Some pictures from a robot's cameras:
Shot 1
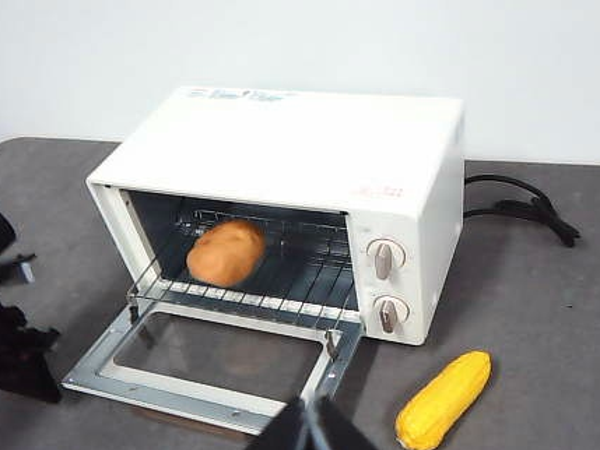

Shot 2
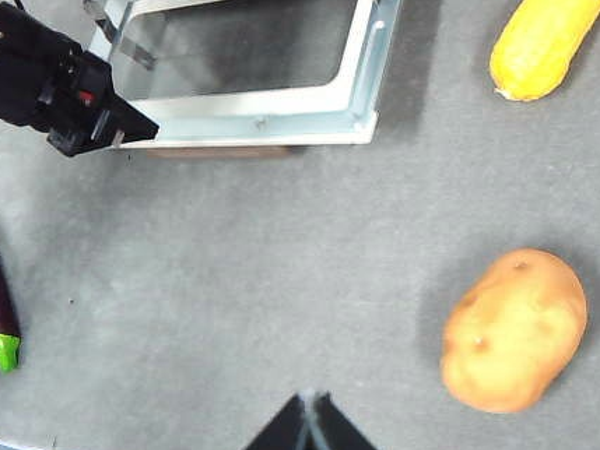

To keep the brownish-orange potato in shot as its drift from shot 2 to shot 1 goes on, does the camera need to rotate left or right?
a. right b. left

b

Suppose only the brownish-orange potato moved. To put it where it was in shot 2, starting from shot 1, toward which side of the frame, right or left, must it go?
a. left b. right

b

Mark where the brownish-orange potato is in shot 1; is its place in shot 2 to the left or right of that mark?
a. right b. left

a

